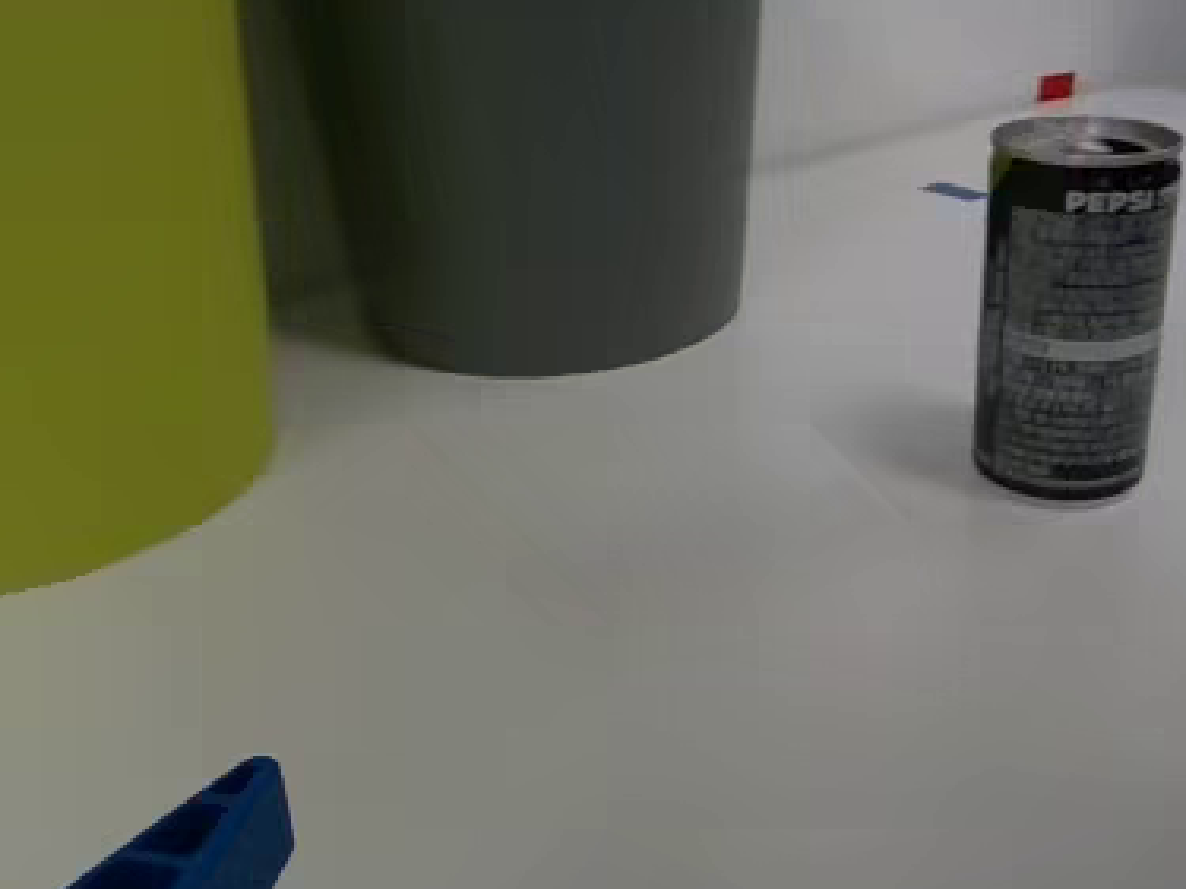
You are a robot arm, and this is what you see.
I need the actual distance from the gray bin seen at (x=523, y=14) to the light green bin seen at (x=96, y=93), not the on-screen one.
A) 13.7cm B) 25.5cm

A

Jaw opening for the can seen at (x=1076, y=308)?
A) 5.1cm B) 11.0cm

A

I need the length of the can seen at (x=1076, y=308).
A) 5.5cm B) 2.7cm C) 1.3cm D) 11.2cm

D

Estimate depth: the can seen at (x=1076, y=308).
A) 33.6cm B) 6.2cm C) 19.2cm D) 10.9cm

A

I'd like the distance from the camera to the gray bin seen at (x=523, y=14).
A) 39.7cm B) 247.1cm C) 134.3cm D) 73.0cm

A

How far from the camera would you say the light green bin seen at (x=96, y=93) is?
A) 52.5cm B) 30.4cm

B

